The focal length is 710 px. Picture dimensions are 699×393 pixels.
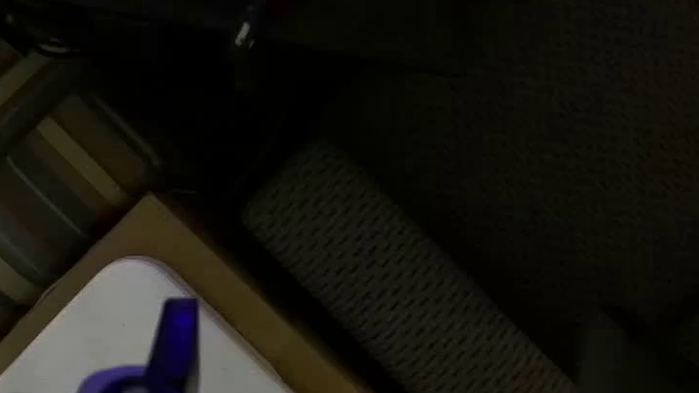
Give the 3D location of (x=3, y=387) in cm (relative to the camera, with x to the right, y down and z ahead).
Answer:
(-32.7, 18.0, 63.1)

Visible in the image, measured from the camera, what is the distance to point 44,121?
71.5 cm

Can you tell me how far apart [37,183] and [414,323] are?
413mm

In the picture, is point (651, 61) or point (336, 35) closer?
point (336, 35)

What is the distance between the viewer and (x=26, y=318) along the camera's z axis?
0.684 meters

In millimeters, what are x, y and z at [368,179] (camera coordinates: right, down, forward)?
(19, -17, 751)

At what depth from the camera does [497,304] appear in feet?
2.482

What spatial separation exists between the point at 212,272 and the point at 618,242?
0.437 m

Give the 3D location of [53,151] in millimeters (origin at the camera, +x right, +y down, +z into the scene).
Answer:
(-302, -47, 702)

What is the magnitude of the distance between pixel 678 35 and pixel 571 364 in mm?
355

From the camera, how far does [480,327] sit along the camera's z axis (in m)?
0.742

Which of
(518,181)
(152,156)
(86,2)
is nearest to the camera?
(86,2)

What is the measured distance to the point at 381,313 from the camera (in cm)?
74.0

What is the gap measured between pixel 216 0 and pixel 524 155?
0.366 metres

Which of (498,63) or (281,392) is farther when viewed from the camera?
(498,63)

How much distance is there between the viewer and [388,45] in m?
0.642

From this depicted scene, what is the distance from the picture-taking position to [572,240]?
0.799 meters

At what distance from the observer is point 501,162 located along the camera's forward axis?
789 mm

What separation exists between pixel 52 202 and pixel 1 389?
0.190m

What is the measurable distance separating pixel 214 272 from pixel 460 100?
1.054 feet

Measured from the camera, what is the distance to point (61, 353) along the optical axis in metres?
0.633

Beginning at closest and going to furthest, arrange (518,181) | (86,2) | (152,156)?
(86,2) → (152,156) → (518,181)

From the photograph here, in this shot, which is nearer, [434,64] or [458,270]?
[434,64]
